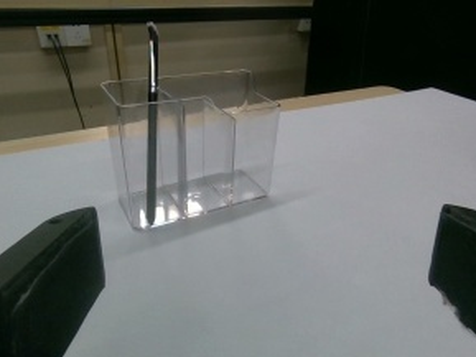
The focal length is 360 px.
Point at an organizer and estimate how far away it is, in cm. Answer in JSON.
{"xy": [216, 119], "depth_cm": 26.0}
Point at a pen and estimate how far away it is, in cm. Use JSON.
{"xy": [152, 27], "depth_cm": 27.4}
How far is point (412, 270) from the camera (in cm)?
25.6
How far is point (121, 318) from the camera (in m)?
0.212
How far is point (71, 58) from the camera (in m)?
1.322
